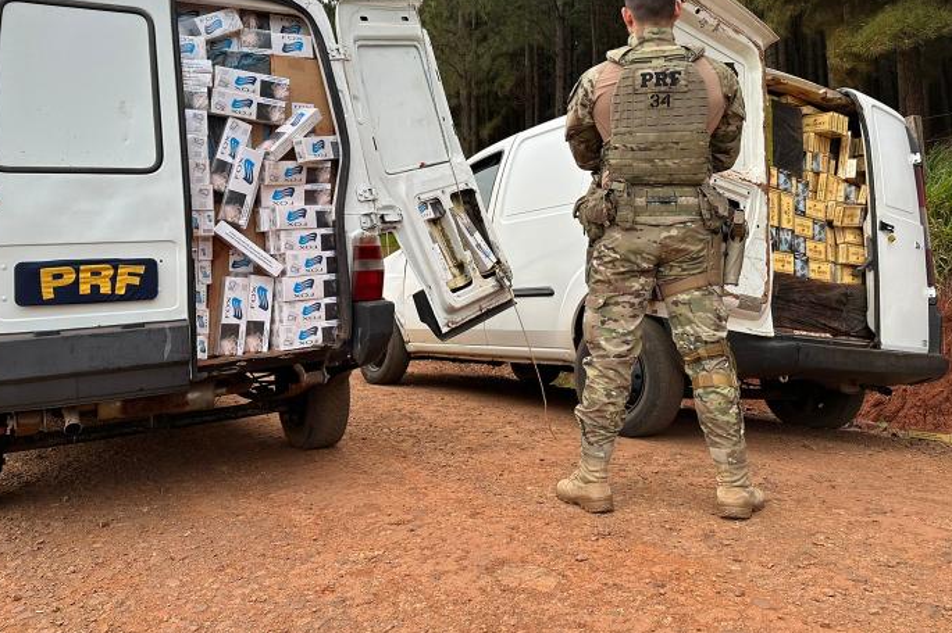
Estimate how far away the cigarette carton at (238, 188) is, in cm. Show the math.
Edges: (255, 149), (232, 225)
True size ≈ 35.6 cm
Apparent size = √((255 - 232)² + (225 - 149)²) = 79 px
Focal length ≈ 860 px
Distance from the camera = focal length · true size / apparent size = 860 · 35.6 / 79 = 387.5 cm
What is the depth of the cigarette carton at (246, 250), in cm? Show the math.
Edges: (215, 225), (281, 274)
True size ≈ 36.7 cm
Apparent size = √((281 - 215)² + (274 - 225)²) = 82 px
Distance from the camera = focal length · true size / apparent size = 860 · 36.7 / 82 = 384.9 cm
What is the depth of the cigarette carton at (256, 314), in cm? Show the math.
Edges: (262, 275), (255, 353)
True size ≈ 35.3 cm
Apparent size = √((262 - 255)² + (353 - 275)²) = 78 px
Distance from the camera = focal length · true size / apparent size = 860 · 35.3 / 78 = 389.2 cm
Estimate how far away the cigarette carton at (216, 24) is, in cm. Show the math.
Edges: (198, 29), (241, 19)
True size ≈ 20.2 cm
Apparent size = √((241 - 198)² + (29 - 19)²) = 44 px
Distance from the camera = focal length · true size / apparent size = 860 · 20.2 / 44 = 394.8 cm
